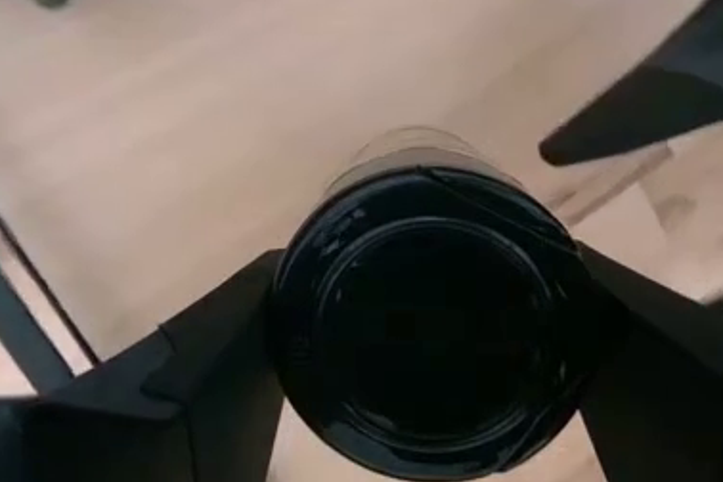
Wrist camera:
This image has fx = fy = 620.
how wide would u say the black-topped jar at [433, 358] is
Use centimetres. Number only.
4.3
